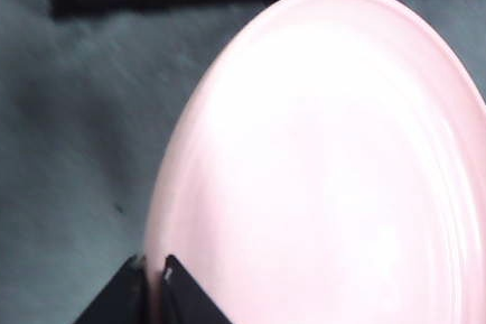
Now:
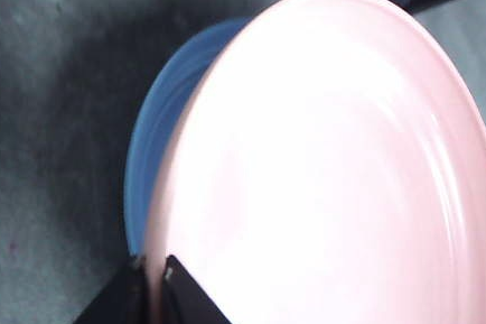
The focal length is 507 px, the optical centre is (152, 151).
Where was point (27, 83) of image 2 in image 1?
[174, 113]
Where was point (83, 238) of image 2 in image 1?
hidden
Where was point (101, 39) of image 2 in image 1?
hidden
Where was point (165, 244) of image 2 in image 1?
moved
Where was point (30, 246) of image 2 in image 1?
hidden
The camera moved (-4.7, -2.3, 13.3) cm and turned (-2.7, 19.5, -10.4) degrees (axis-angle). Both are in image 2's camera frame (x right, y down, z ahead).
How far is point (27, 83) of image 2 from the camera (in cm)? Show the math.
Same point in image 1: (174, 113)
Lens distortion: small
Corrected for the turn = (174, 113) rotated by (2.7, -19.5, 10.4) degrees = (7, 75)
Disparity in x = 7 - 27 = -20 px
Pixels from centre = 7 - 152 = -145 px
Depth = (focal length × move right - pixels from centre × move ahead) / disparity = (507 × (-4.7) - (-145) × 13.3) / (-20) = (-2382.9 - (-1928.5)) / (-20) = -454.4 / (-20) = 22.7 cm
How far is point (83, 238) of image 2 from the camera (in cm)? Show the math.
Same point in image 1: hidden, so can't triangulate
Estimated depth ≈ 22.4 cm
